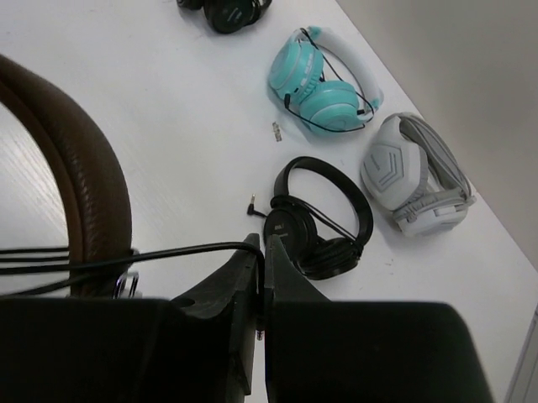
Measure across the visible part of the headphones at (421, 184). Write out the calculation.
Actual size ≈ 17.2 cm
Edges: (379, 132), (454, 225)
Size in the image = √((454 - 379)² + (225 - 132)²) = 119 px
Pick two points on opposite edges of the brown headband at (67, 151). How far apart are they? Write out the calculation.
Actual size ≈ 7.3 cm
Edges: (34, 74), (114, 257)
Size in the image = √((114 - 34)² + (257 - 74)²) = 200 px
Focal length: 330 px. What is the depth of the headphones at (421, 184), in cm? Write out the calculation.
Distance from the camera = focal length × actual size / size in the image = 330 × 17.2 / 119 = 47.7 cm
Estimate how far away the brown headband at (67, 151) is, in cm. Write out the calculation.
Distance from the camera = focal length × actual size / size in the image = 330 × 7.3 / 200 = 12.0 cm
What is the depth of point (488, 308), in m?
0.564
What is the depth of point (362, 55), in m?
0.617
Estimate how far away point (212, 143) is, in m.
0.425
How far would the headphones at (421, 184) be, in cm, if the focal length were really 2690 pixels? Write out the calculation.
Distance from the camera = focal length × actual size / size in the image = 2690 × 17.2 / 119 = 388.8 cm
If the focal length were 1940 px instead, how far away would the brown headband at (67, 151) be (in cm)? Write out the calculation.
Distance from the camera = focal length × actual size / size in the image = 1940 × 7.3 / 200 = 70.8 cm
